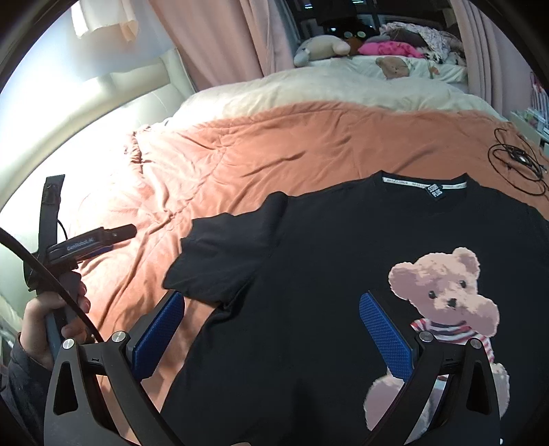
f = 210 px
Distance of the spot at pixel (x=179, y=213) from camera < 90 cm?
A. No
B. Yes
B
